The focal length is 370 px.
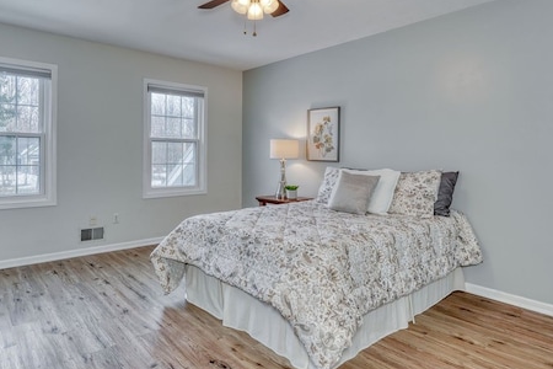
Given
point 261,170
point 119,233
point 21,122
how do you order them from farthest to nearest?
point 261,170
point 119,233
point 21,122

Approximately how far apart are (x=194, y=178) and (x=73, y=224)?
5.51 feet

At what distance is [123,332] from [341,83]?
130 inches

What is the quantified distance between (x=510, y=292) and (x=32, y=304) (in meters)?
3.83

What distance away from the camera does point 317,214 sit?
3.16 m

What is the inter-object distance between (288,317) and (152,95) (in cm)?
370

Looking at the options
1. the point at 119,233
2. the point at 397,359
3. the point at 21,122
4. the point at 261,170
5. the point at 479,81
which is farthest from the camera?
the point at 261,170

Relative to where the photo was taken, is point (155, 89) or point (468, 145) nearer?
point (468, 145)

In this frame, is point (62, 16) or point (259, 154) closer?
point (62, 16)

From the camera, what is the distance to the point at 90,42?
13.5 feet

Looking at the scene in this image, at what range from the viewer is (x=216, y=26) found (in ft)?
11.8

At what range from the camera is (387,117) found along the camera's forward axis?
3828mm

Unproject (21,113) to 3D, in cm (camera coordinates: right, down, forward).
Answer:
(-271, -75, 378)

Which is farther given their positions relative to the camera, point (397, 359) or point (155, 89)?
point (155, 89)

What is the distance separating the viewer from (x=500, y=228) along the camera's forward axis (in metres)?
3.12

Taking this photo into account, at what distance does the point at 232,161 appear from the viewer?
5.64 m

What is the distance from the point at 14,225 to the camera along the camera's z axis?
12.5 feet

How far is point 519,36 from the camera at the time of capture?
2899 mm

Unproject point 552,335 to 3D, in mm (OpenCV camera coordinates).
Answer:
(1853, 1004, 2608)

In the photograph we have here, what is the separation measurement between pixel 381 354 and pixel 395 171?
171 cm

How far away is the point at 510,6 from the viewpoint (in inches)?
115

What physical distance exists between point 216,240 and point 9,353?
1.39 metres

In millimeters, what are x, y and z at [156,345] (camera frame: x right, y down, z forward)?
(-763, 1008, 2395)
